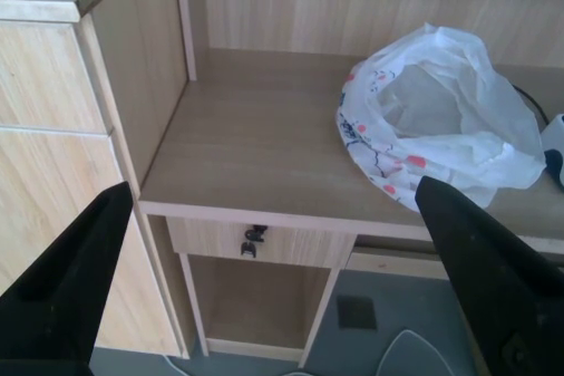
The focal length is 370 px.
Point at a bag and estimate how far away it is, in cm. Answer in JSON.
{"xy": [439, 112], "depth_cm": 61.4}
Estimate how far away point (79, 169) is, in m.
0.464
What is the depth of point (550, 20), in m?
0.653
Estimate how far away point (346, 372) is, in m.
0.992
